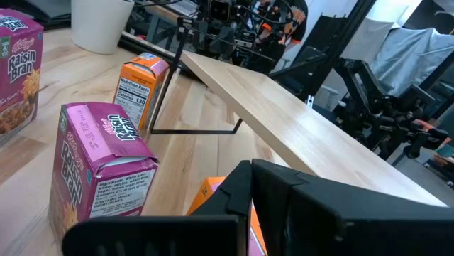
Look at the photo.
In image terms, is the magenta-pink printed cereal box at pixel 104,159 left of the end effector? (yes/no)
yes

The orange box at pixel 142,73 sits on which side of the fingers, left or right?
Confirmed: left.

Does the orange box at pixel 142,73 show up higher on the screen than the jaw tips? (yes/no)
Yes.

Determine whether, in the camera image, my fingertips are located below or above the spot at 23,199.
In the camera image, the fingertips are above the spot at 23,199.

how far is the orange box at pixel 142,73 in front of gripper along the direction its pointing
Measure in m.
0.182 m forward.

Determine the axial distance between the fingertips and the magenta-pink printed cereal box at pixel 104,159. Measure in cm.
Approximately 2.3 cm.

